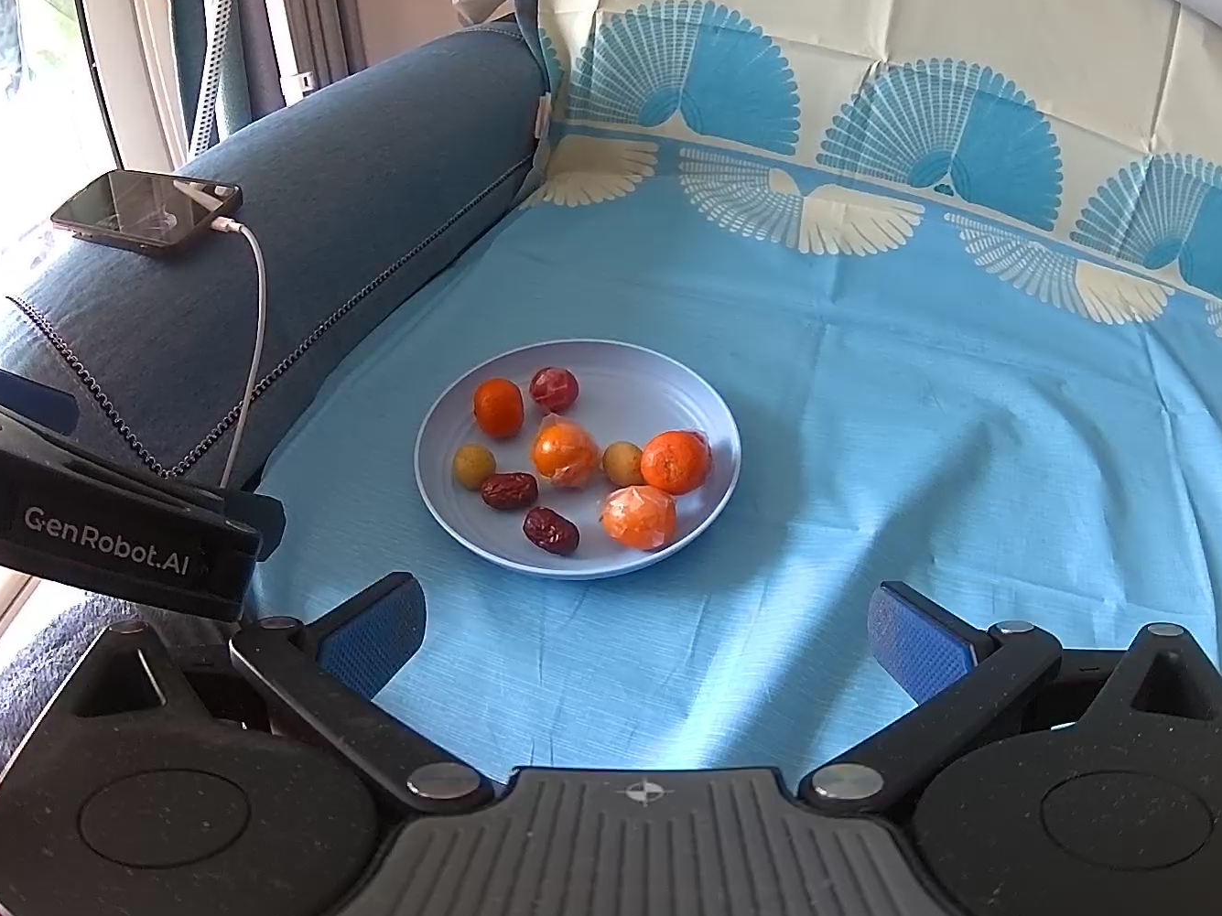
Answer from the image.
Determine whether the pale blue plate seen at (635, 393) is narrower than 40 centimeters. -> Yep.
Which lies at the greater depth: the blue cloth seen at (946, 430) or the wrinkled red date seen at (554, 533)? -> The blue cloth.
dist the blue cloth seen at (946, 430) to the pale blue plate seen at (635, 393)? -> 21.6 centimeters.
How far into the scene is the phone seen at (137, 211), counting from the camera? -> 34.8 centimeters.
